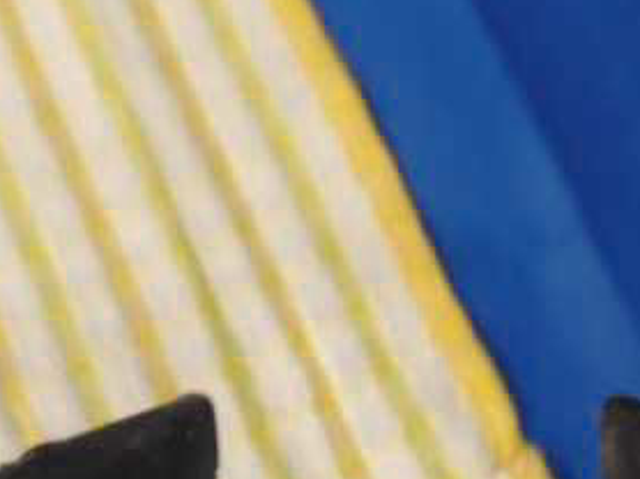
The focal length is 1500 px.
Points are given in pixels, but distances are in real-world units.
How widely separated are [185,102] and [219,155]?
0.015 meters

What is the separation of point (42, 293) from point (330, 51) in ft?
0.257

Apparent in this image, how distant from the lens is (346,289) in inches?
11.62

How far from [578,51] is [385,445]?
0.096m

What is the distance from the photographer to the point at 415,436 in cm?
28.1

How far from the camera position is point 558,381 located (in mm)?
285

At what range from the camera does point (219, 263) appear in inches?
11.86

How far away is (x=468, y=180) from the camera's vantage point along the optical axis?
30.5 centimetres

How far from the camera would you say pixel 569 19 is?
320mm

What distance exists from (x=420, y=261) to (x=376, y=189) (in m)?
0.018

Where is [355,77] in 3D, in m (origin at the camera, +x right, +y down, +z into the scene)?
(0.008, -0.034, 0.319)

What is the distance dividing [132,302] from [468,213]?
6.9 centimetres

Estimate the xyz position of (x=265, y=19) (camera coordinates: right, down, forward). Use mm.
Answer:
(-11, -46, 325)

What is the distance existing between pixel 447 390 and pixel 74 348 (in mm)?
73

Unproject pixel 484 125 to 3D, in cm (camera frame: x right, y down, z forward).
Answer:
(3.4, -2.3, 31.0)

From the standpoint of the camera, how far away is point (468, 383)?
28.5 cm

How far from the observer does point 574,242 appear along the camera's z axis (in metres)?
0.297

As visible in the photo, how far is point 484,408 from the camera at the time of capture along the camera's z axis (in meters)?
0.282
